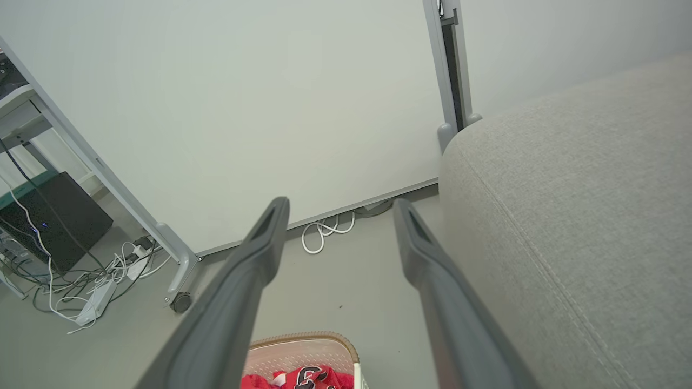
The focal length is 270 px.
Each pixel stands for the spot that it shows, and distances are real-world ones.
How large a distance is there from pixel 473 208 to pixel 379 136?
0.428 m

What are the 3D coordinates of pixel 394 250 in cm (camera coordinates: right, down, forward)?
(14.2, 16.2, 72.9)

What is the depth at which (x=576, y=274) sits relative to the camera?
0.639 feet

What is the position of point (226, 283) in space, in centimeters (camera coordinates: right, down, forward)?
(-3.0, 2.4, 6.8)

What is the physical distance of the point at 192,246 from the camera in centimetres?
92.9

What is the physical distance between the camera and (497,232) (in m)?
0.280

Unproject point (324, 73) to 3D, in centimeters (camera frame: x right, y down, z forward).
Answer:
(-4.4, -28.6, 63.1)

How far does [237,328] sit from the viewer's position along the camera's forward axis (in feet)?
0.208

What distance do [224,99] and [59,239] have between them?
174.4 centimetres

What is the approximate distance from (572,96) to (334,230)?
0.686 metres

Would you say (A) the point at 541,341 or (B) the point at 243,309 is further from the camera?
(A) the point at 541,341

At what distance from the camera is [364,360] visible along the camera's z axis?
0.527 metres

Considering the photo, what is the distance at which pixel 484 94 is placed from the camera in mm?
663

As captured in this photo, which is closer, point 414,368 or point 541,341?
point 541,341

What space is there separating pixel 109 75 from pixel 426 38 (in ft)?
2.510

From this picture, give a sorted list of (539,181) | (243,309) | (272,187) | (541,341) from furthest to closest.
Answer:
(272,187), (539,181), (541,341), (243,309)

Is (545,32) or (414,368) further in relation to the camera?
(545,32)

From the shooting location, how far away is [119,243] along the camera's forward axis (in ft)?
5.244

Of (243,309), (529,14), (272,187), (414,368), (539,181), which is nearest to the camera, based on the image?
(243,309)

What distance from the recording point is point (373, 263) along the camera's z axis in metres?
0.721

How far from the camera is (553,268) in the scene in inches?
8.26

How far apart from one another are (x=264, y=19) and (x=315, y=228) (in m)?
0.636

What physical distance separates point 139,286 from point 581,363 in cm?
137.2
